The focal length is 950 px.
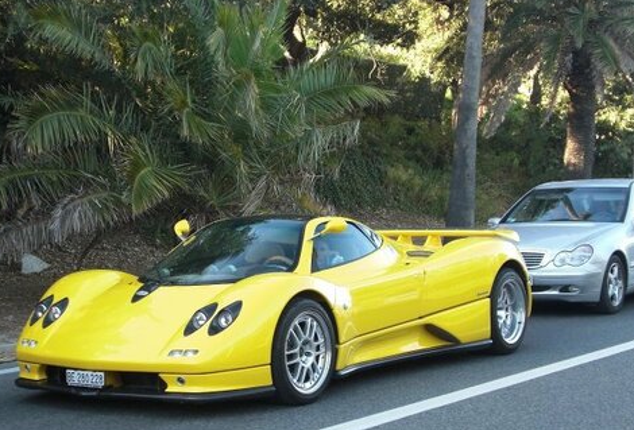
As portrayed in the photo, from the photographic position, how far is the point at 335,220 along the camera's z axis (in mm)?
7395

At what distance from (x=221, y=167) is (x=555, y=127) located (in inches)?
750

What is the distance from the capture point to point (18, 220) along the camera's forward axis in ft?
34.5

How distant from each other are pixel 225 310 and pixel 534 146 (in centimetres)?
2279

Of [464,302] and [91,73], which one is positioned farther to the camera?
[91,73]

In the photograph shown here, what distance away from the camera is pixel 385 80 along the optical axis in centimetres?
2542

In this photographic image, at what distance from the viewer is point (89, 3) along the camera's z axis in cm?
1085

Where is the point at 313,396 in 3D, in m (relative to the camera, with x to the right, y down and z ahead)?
(-0.02, 1.25, 6.49)

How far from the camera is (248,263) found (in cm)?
711

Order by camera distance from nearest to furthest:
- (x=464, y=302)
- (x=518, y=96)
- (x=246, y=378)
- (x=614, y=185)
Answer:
(x=246, y=378) < (x=464, y=302) < (x=614, y=185) < (x=518, y=96)

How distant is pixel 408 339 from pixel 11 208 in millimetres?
6905

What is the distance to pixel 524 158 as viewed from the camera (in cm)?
2811

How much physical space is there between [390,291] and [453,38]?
1801 centimetres

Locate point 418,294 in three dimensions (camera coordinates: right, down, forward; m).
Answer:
(0.81, 0.64, 7.63)

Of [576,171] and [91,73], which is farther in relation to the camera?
[576,171]

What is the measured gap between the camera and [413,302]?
7.57 metres

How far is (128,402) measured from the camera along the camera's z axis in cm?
647

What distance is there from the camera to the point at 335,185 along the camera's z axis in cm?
2077

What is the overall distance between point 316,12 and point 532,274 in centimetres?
1162

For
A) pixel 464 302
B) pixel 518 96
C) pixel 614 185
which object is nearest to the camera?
pixel 464 302

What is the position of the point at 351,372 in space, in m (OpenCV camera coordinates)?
(0.25, 1.15, 6.90)

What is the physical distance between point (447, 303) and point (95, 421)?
322cm

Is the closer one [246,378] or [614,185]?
[246,378]
